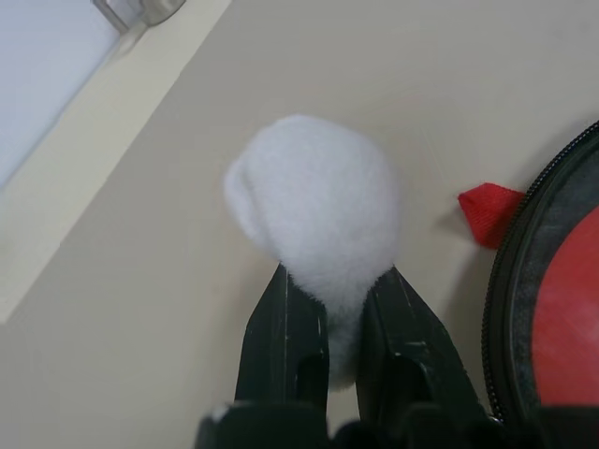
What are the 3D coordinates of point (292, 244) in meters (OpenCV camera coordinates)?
(-0.001, 0.003, 0.070)

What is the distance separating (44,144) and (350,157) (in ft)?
1.88

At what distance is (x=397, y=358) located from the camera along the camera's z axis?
61mm

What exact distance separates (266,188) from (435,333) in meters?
0.04

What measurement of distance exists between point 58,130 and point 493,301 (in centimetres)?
57.5

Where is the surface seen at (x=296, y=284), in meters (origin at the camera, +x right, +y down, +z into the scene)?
(-0.001, 0.011, 0.069)

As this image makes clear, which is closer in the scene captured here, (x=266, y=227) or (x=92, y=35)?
(x=266, y=227)

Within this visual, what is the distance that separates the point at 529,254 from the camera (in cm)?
12.9

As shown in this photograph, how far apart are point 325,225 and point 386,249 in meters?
0.01

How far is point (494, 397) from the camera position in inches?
4.59

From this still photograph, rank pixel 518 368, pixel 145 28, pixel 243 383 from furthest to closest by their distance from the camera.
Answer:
1. pixel 145 28
2. pixel 518 368
3. pixel 243 383

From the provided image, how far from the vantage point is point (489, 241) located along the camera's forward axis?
0.504 feet

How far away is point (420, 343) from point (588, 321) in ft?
0.32

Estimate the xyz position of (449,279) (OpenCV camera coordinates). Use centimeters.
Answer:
(6.4, 2.2, 15.7)

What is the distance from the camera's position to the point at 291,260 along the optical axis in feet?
0.23

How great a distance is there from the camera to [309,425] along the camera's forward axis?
52 millimetres

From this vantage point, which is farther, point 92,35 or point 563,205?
point 92,35

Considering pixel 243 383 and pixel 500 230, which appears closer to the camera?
pixel 243 383

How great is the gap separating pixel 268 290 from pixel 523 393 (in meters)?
0.10

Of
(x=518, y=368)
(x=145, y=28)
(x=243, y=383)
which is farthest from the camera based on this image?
(x=145, y=28)

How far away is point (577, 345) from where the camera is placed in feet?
0.39

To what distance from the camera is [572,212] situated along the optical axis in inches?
5.27

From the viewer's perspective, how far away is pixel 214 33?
389 mm
